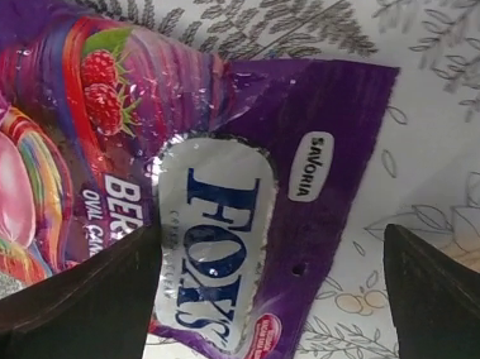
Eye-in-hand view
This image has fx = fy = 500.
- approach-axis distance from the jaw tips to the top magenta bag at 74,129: 14 mm
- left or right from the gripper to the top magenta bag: Left
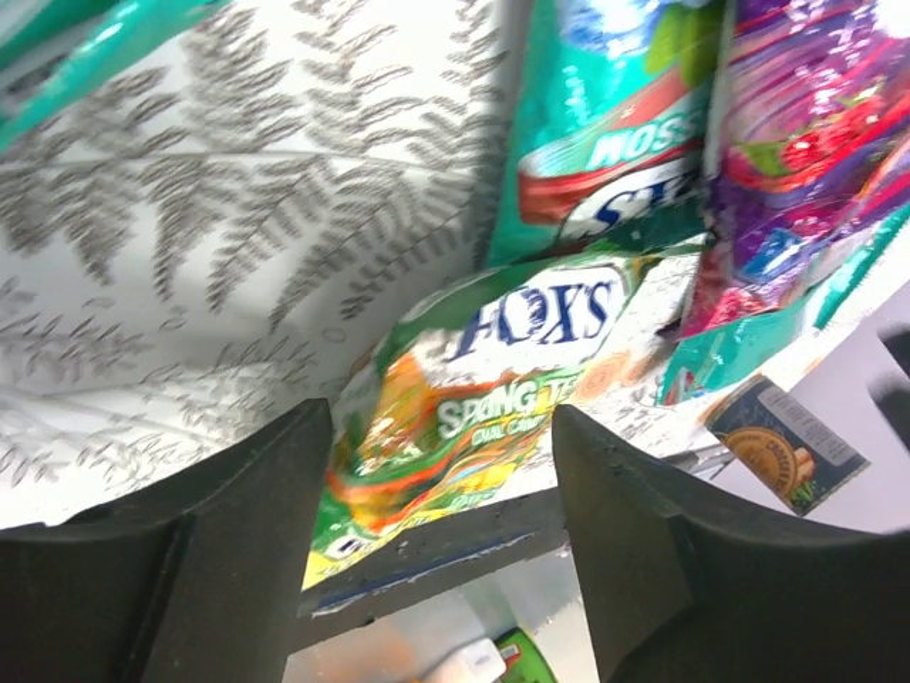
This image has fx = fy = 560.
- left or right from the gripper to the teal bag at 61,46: Left
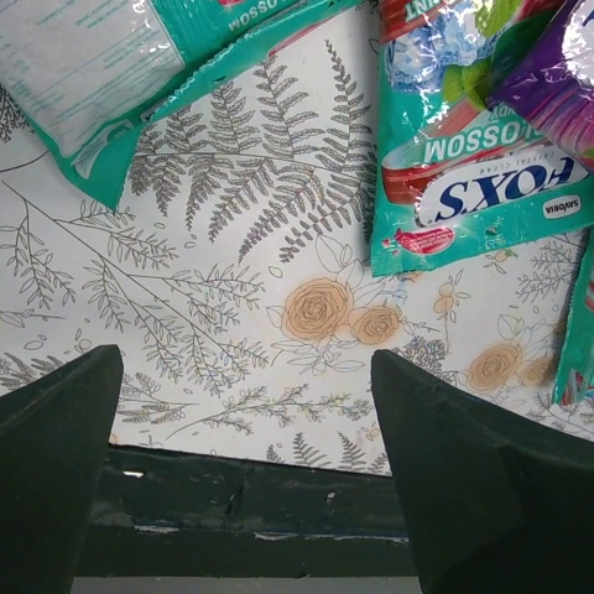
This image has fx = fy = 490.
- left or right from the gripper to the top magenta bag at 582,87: Right
